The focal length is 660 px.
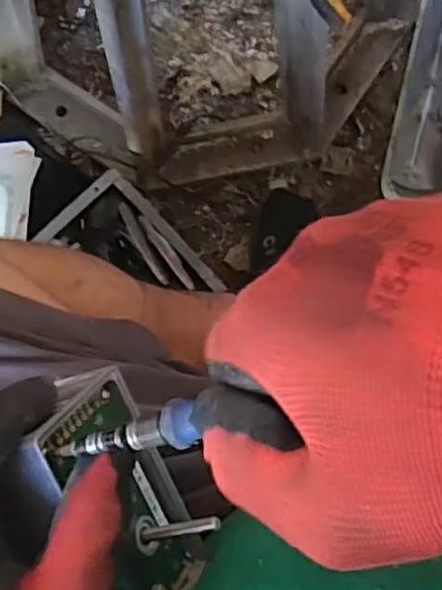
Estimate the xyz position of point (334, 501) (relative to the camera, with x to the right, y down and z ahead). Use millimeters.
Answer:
(26, 47, 156)

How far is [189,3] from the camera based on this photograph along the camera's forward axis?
0.824 metres

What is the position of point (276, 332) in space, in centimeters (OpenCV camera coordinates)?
(1.4, 1.0, 17.2)

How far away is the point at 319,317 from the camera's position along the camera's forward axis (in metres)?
0.167

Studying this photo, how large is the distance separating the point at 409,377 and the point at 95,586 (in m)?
0.151

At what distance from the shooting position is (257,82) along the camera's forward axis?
31.63 inches

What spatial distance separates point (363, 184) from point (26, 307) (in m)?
0.519

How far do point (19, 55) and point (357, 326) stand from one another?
2.173 ft

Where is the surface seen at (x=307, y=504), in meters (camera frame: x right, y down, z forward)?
(0.020, 0.049, 0.160)

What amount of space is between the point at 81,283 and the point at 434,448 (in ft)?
1.214

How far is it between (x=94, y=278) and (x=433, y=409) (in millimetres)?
375

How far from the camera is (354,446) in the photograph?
0.154m

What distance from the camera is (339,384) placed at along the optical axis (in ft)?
0.515

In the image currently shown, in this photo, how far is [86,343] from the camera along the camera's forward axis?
41.4 centimetres

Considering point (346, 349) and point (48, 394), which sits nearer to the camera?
point (346, 349)

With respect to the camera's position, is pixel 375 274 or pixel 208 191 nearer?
pixel 375 274

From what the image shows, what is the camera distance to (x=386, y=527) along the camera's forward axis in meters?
0.153

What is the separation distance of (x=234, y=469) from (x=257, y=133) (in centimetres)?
63.1

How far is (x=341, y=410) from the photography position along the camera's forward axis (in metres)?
0.156

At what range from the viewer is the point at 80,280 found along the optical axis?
48.7cm

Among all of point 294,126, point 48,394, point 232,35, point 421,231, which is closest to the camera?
point 421,231

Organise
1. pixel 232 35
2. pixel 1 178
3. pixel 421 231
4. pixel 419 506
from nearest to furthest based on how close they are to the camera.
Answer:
pixel 419 506 → pixel 421 231 → pixel 1 178 → pixel 232 35

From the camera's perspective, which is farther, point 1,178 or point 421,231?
point 1,178
